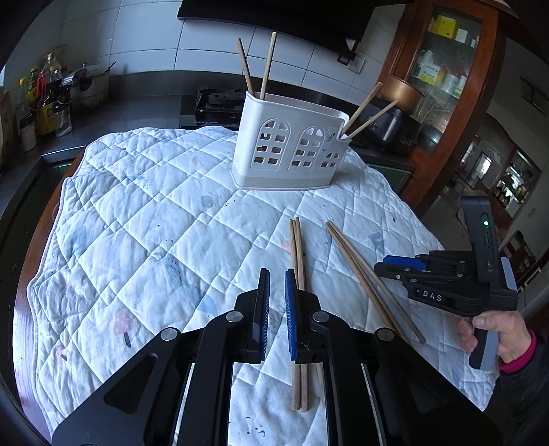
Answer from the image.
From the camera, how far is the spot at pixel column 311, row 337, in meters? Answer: 0.068 meters
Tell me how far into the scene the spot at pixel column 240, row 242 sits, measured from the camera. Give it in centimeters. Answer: 25.1 centimeters
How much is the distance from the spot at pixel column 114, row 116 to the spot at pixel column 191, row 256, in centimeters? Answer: 64.8 centimeters
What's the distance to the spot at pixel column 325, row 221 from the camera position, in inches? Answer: 12.9 inches
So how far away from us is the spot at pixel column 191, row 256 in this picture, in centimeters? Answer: 21.8 centimeters
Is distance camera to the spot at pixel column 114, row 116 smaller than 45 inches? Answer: Yes
